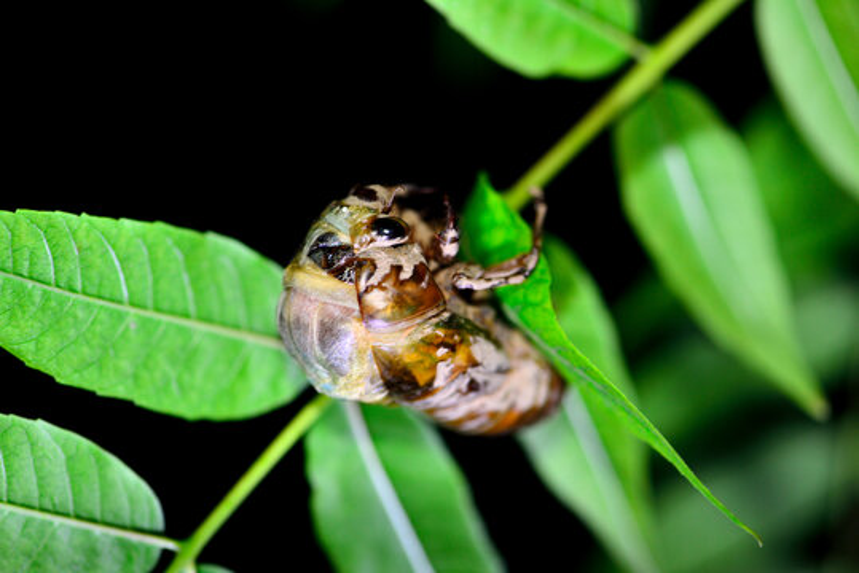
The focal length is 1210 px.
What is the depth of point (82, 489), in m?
0.109
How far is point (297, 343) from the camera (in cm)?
11.0
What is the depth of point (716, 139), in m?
0.131
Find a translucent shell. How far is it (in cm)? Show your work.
Location: (405, 323)
Edges: (303, 247), (536, 419)
Size in pixels = sqrt((536 - 303)^2 + (419 - 247)^2) = 290 px
Real size: about 2.7 cm
Depth = focal length * real size / size in pixels = 1210 * 2.7 / 290 = 11.3 cm
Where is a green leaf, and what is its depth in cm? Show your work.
Location: (545, 327)
Edges: (466, 206), (759, 540)
Size in pixels = sqrt((759 - 466)^2 + (540 - 206)^2) = 444 px
Real size: about 3.8 cm
Depth = focal length * real size / size in pixels = 1210 * 3.8 / 444 = 10.4 cm
